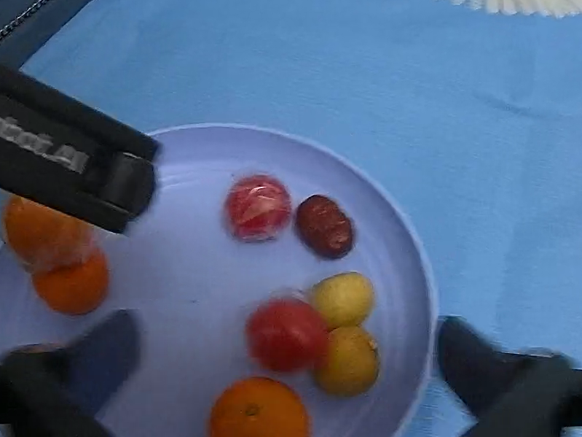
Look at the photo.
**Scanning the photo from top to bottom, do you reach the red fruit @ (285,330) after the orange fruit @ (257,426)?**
No

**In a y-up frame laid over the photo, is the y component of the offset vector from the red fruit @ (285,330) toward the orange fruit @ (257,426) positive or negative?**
Negative

